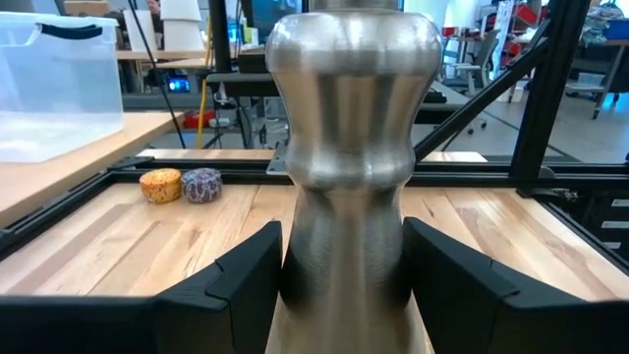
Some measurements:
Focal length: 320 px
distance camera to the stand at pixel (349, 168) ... 7.6 centimeters
